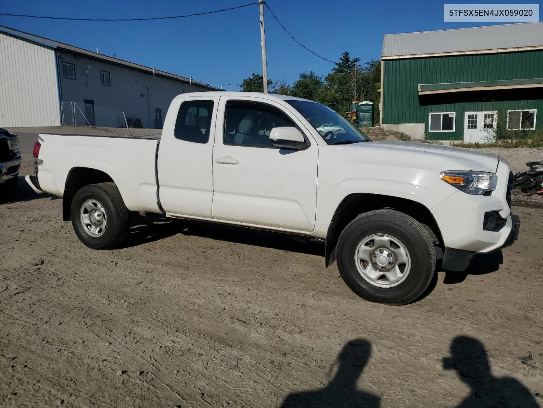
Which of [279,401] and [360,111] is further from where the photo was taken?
[360,111]

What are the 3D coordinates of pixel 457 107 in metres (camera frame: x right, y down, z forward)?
(10.45, -5.42, 25.09)

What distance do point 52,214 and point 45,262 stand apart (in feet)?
10.1

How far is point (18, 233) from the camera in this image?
6762 mm

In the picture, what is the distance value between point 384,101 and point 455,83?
13.0 ft

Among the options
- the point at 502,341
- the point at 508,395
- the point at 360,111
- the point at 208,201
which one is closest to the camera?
the point at 508,395

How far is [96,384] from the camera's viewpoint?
2898 mm

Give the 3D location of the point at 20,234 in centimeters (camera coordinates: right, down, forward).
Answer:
(-373, 46, 666)

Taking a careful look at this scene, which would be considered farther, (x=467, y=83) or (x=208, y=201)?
(x=467, y=83)

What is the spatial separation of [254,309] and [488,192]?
2.29 metres

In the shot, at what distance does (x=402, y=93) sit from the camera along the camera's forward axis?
2600 centimetres

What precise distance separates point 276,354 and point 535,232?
5087 millimetres

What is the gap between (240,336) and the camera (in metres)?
3.56

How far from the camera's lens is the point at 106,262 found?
17.7ft

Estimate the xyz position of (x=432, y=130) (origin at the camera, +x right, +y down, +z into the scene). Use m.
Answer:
(9.27, -4.22, 25.78)

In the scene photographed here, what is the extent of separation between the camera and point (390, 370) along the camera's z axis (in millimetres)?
3062

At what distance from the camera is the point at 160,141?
17.1 feet

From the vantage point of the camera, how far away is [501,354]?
323 cm

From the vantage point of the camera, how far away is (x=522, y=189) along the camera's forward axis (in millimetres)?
9812

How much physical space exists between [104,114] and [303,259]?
35826 mm

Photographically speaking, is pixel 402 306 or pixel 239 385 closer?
pixel 239 385

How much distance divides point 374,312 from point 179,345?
174cm

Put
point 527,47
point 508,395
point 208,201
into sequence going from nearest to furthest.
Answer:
point 508,395 → point 208,201 → point 527,47
